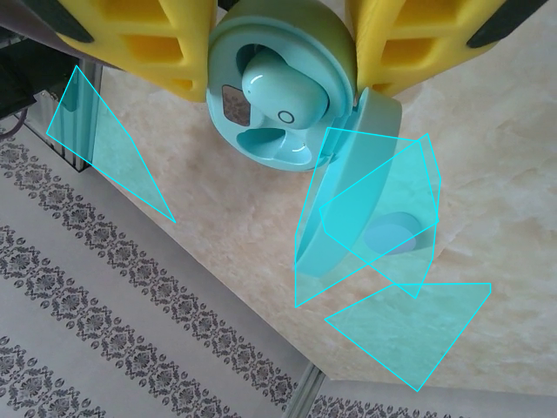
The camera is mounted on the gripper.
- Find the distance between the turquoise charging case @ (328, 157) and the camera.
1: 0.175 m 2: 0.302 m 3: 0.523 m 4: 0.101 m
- 4
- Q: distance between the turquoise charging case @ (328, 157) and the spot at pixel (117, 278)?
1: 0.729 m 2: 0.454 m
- 1
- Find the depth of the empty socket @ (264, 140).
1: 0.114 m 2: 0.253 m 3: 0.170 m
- 1
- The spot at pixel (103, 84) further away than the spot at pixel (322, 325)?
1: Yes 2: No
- 2
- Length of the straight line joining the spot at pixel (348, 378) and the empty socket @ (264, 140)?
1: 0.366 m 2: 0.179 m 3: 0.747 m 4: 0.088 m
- 3
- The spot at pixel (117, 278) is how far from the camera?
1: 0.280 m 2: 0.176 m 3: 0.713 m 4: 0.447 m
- 3
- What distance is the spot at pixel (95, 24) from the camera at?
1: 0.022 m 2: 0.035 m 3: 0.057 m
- 3
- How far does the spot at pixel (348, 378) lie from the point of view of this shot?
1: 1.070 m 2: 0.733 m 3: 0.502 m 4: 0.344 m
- 2
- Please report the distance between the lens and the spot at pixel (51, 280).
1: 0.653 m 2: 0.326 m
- 1
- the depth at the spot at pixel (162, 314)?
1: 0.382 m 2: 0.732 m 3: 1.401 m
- 2
